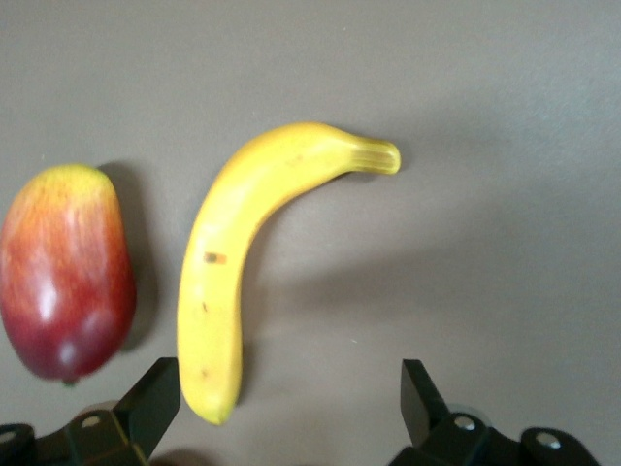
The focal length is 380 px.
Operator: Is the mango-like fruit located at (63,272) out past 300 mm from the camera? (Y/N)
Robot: N
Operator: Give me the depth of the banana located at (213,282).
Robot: About 20 cm
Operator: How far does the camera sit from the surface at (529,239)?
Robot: About 22 cm
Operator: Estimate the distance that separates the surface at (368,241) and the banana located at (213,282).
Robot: About 9 cm
